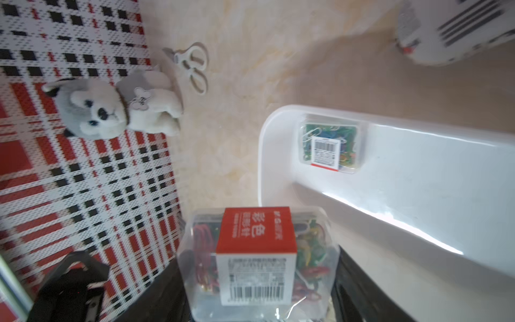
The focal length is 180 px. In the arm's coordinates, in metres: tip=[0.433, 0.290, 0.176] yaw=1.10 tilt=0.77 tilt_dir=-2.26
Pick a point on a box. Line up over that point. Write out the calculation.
Box: at (265, 276)
Where the gripper would land: (260, 261)
Gap right in the image ≈ 0.017 m
Gap up in the image ≈ 0.015 m (as if seen from straight overhead; perspective puts the point's pixel below the landing spot)
Image right, in the arm's axes = (cos(yaw), sin(yaw)) = (cos(1.10), sin(1.10)) = (0.454, 0.891)
Image up, in the arm's axes = (-sin(yaw), cos(yaw)) = (-0.891, 0.454)
Move = gap right * image right + gap up * image up = 0.017 * (0.454, 0.891) + 0.015 * (-0.891, 0.454) = (-0.006, 0.022) m
Goal = tip + move = (0.433, 0.290) + (-0.006, 0.022) = (0.427, 0.312) m
Length of the move = sqrt((-0.006)^2 + 0.022^2) = 0.023 m
Lined up before the move (within 0.02 m)? 0.023 >= 0.02, so no
